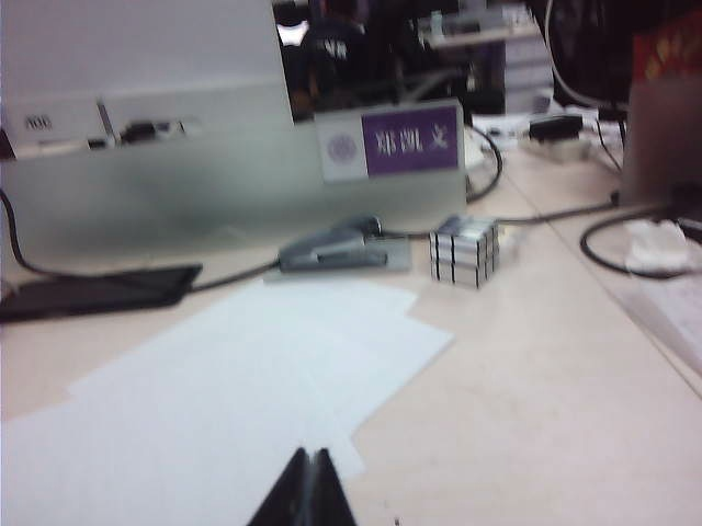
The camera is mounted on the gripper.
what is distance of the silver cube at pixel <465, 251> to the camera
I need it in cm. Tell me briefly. From the lens, the silver cube at pixel <465, 251> is about 53.6 centimeters away.
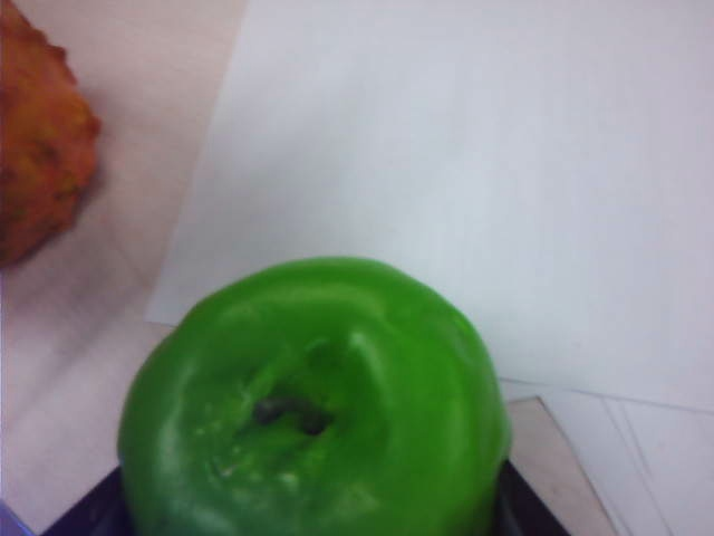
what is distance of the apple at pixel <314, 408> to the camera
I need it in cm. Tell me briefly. From the lens, the apple at pixel <314, 408> is about 8.8 centimeters away.
